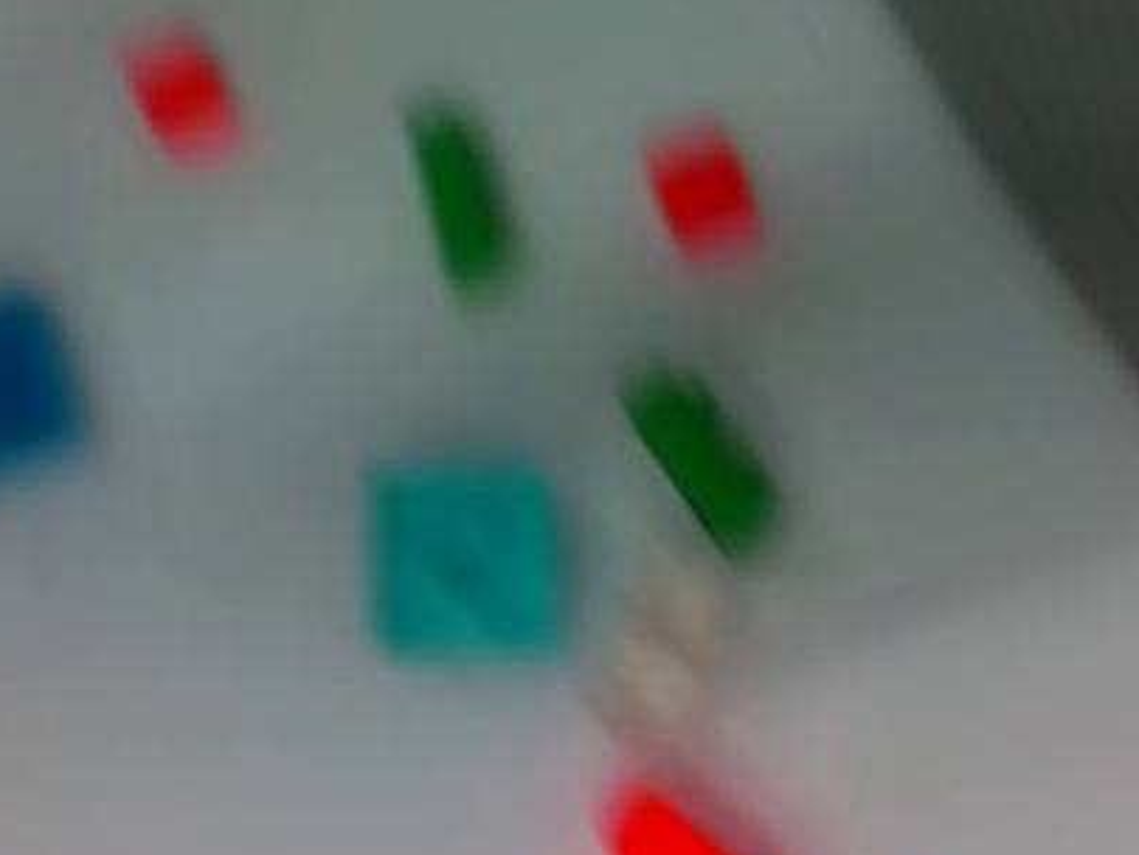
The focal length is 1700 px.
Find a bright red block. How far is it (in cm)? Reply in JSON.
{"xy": [707, 209], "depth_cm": 31.6}
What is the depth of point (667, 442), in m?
0.29
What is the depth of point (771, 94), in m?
0.32
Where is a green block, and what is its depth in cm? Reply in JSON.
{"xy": [693, 440], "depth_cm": 29.3}
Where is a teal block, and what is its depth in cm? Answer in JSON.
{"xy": [468, 552], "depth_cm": 29.5}
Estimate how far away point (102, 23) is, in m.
0.34
